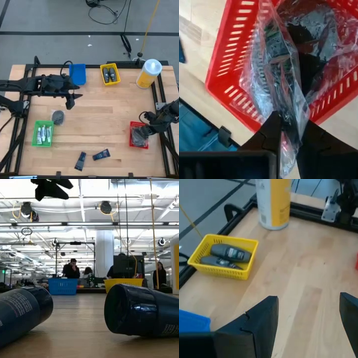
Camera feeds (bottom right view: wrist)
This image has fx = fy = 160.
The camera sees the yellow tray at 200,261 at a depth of 41.7 cm.
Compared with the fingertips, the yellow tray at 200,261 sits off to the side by 25.4 cm to the left.
